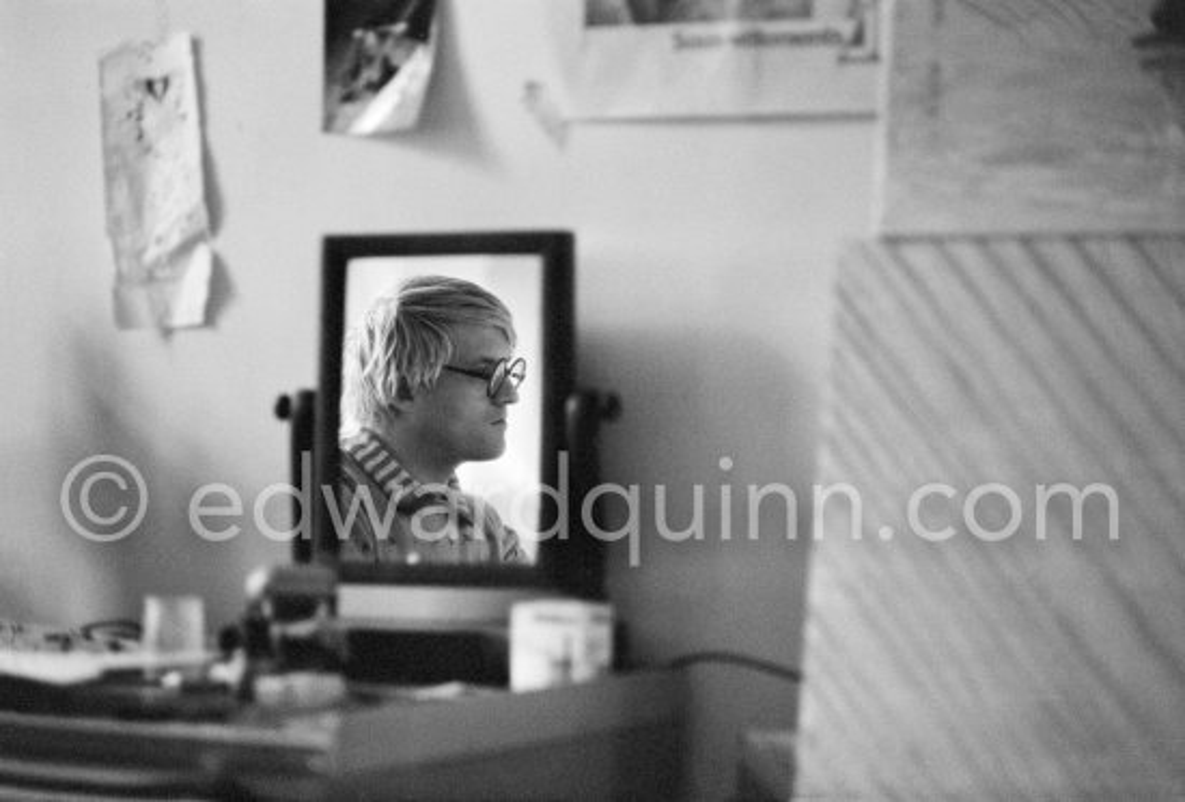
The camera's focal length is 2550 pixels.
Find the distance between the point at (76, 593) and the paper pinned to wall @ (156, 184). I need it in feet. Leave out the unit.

1.6

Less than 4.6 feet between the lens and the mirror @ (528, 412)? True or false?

False.

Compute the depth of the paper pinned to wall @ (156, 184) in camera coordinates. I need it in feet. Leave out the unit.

9.9

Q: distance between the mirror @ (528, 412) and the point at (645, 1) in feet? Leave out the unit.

1.5

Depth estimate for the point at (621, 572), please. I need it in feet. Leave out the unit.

9.0

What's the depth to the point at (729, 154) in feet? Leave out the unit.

8.9

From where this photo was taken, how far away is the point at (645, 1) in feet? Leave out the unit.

9.0

